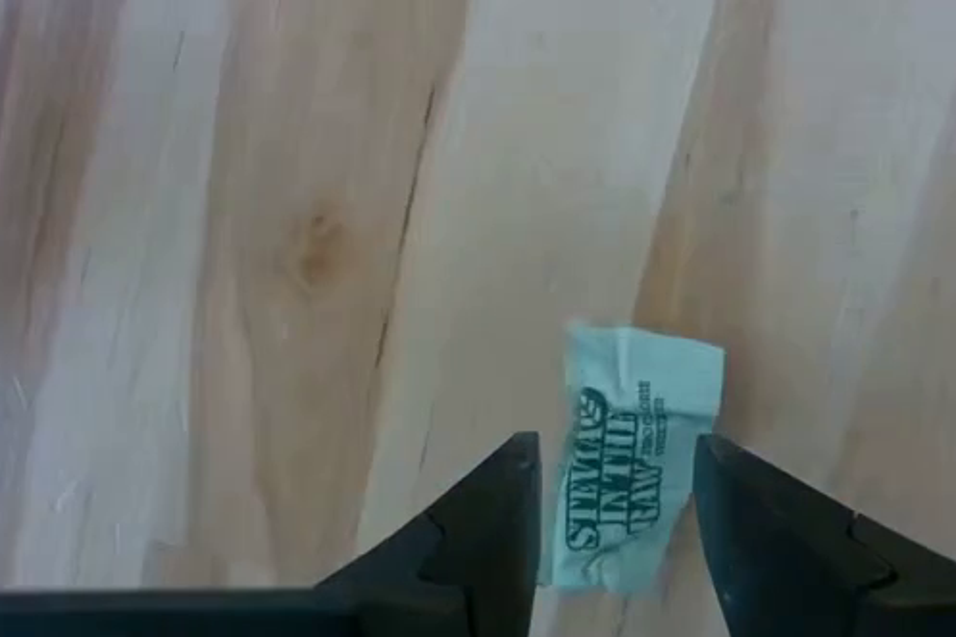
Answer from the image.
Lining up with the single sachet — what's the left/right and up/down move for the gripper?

right: 3 millimetres, up: 0 millimetres

